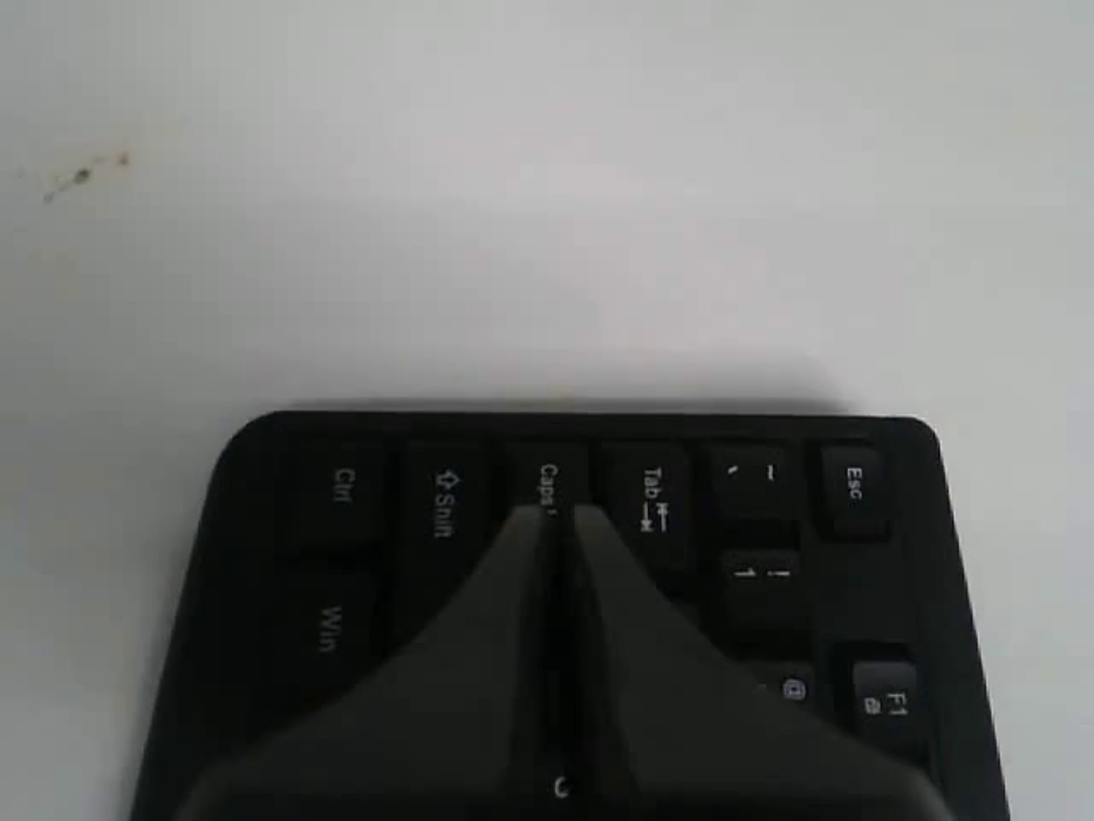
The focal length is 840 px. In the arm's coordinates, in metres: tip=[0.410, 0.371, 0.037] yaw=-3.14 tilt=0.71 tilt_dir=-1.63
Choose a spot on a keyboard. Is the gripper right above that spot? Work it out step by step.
Keyboard: at (790, 515)
Where the gripper would land: (537, 630)
Error right in the image ~ 0.044 m
Error up in the image ~ 0.020 m
Image right, in the arm's axes = (cos(yaw), sin(yaw)) = (cos(-3.14), sin(-3.14)) = (-1.000, -0.002)
Image up, in the arm's axes = (-sin(yaw), cos(yaw)) = (0.002, -1.000)
Move = error right * image right + error up * image up = 0.044 * (-1.000, -0.002) + 0.020 * (0.002, -1.000) = (-0.044, -0.020) m
New position = tip + move = (0.410, 0.371) + (-0.044, -0.020) = (0.366, 0.351) m
Distance to move = sqrt((-0.044)**2 + (-0.020)**2) = 0.048 m
Lined up (within 0.02 m)? 0.048 >= 0.02, so no
